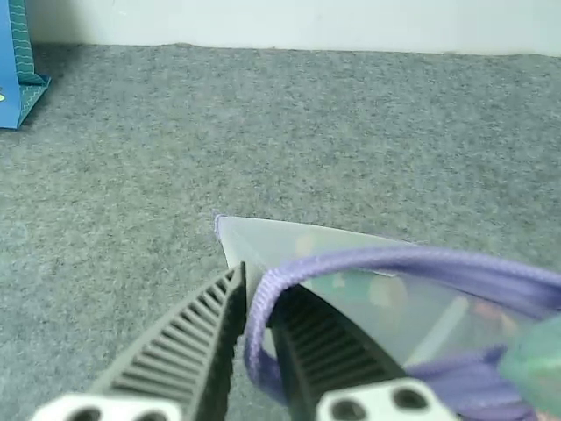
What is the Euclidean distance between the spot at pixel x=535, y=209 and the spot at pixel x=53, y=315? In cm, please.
39.1cm
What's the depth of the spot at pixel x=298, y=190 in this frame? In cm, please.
34.6cm
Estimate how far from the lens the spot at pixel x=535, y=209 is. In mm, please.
345mm
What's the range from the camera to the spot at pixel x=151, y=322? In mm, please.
273mm
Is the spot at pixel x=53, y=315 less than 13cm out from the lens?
No
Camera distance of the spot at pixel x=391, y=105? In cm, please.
41.7cm
